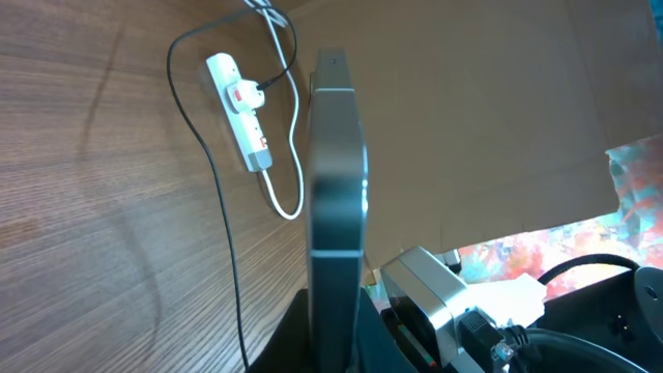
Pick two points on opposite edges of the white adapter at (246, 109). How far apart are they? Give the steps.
True span ≈ 20.1 cm
Edge pixels: (225, 54), (268, 166)
Span in pixels = √((268 − 225)² + (166 − 54)²) = 120 px
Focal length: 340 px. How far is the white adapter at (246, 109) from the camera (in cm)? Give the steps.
Distance = focal length × true span ÷ span in pixels = 340 × 20.1 ÷ 120 = 57.0 cm
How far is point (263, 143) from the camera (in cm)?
59.7
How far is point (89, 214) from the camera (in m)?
0.315
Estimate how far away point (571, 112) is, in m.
0.801
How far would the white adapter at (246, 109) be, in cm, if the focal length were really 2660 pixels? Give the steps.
Distance = focal length × true span ÷ span in pixels = 2660 × 20.1 ÷ 120 = 445.6 cm
